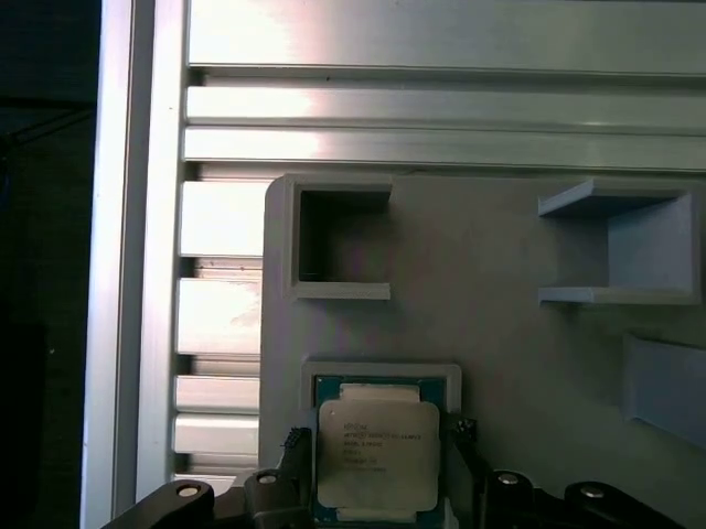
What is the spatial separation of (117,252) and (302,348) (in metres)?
0.086

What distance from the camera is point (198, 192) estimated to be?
0.180 metres

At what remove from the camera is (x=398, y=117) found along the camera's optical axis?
0.180m

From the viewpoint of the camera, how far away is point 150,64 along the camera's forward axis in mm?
183

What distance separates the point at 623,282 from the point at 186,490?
15.9 cm

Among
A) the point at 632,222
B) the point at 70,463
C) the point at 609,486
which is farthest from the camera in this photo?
the point at 70,463

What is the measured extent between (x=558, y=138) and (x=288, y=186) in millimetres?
117

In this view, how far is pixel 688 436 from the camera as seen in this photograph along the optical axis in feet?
0.456

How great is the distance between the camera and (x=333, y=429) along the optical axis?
153 mm

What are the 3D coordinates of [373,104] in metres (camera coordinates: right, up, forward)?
(0.009, 0.069, 0.180)

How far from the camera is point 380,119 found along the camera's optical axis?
0.591ft

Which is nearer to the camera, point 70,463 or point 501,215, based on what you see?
point 501,215

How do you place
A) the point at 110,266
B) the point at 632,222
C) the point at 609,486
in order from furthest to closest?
1. the point at 110,266
2. the point at 632,222
3. the point at 609,486

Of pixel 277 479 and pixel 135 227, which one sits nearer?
pixel 277 479

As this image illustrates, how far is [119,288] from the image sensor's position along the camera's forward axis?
7.02 inches

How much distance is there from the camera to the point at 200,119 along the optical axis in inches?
7.16

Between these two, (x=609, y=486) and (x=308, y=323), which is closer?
(x=609, y=486)

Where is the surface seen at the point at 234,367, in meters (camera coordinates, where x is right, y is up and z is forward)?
(-0.048, -0.040, 0.179)

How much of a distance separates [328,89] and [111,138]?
0.301 feet

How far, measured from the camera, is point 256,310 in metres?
0.178

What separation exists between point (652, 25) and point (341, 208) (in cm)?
15.0

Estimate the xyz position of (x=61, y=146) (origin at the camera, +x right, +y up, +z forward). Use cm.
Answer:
(-69.4, 29.8, 103.3)

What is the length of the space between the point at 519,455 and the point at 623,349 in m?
0.058
